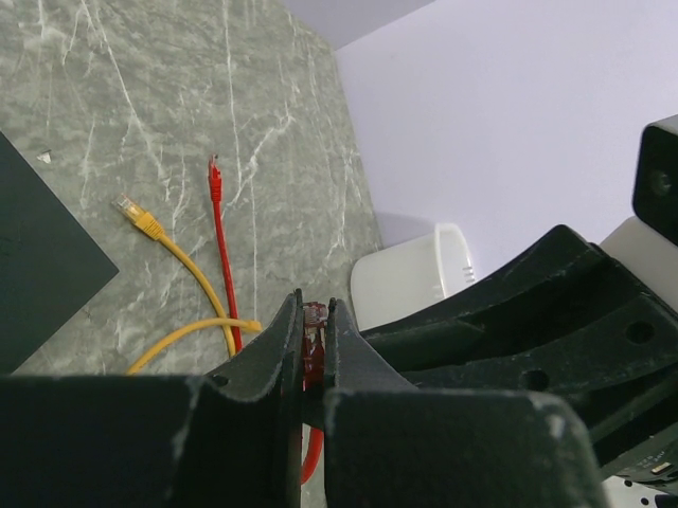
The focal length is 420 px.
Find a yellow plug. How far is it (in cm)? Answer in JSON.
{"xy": [140, 217], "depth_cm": 30.6}
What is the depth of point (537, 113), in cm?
70.0
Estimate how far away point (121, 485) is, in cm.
2.9
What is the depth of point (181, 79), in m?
0.40
